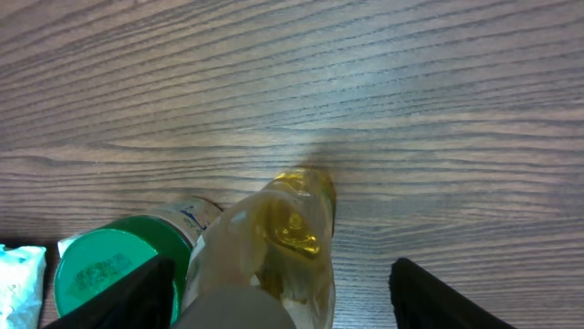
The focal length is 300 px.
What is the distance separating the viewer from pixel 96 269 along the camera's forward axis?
0.463 feet

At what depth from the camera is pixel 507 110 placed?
7.23 inches

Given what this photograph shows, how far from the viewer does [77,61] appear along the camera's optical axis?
226 millimetres

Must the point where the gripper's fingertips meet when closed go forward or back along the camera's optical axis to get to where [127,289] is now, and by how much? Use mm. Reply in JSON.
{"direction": "back", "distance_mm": 25}

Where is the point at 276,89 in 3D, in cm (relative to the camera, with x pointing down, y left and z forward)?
(-5.1, 0.9, 20.5)

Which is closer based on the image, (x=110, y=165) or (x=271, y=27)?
(x=271, y=27)

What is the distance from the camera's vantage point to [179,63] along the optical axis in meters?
0.21

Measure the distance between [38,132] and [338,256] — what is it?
10.02 inches

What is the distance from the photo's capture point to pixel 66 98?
23.0 cm

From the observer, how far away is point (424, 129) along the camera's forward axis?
0.19 metres

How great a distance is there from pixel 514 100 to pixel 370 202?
0.11 metres

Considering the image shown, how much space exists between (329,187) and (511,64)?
0.448ft

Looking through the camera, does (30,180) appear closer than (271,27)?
No

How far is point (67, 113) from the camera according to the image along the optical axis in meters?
0.23

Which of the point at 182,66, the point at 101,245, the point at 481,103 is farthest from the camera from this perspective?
the point at 182,66

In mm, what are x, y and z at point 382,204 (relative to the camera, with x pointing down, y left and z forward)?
(28, -63, 199)

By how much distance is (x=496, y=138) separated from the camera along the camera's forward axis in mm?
186

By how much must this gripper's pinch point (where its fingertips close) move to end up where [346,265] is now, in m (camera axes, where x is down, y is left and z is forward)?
(0.036, -0.040, 0.110)

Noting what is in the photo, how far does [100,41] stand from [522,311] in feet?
1.15

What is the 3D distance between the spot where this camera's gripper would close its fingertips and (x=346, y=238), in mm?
117

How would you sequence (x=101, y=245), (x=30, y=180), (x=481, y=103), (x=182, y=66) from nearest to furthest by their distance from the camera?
(x=101, y=245) < (x=481, y=103) < (x=182, y=66) < (x=30, y=180)

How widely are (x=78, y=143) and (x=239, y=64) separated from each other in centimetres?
14.4

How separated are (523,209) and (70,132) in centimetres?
32.9

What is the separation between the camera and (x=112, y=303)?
0.06 m

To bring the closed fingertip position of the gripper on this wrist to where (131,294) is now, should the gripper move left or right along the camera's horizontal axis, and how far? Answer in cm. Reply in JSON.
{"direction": "left", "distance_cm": 3.7}

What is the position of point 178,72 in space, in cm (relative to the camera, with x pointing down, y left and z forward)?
(-6.6, 8.1, 21.5)
